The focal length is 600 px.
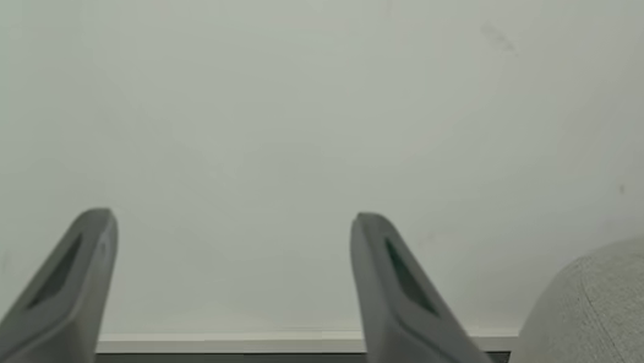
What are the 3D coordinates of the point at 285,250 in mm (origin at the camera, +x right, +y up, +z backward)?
(-47, -84, -740)

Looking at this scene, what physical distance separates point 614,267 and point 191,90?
1.437ft

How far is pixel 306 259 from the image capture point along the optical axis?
0.744m

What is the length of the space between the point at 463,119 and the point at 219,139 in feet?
0.871

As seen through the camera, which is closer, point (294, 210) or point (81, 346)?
point (81, 346)

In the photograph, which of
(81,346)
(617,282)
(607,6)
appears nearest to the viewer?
(81,346)

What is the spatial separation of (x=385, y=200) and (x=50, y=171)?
406 millimetres

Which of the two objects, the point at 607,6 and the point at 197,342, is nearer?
the point at 607,6

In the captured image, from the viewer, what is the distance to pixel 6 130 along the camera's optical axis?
0.685m

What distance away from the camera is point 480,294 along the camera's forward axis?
2.475 feet

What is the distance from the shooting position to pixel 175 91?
65.7cm

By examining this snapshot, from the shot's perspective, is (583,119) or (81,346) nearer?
(81,346)

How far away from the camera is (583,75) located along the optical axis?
633mm

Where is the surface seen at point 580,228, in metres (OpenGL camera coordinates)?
(0.284, -0.052, -0.709)

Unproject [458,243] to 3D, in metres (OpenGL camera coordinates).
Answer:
(0.154, -0.071, -0.724)

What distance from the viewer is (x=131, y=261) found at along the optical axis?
759 mm

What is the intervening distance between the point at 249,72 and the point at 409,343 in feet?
1.921

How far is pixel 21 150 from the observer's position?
0.696 metres

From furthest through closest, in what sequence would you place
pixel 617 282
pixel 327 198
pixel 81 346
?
1. pixel 327 198
2. pixel 617 282
3. pixel 81 346

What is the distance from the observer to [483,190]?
0.694 m

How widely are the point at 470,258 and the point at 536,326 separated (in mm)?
260

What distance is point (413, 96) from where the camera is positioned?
0.650 metres

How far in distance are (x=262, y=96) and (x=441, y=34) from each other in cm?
19.3
